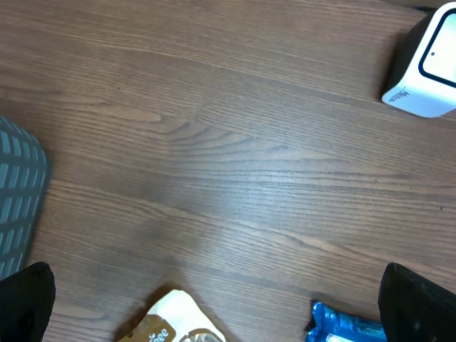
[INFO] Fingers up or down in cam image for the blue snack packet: down
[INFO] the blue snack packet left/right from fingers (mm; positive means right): +173
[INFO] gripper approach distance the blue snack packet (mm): 208
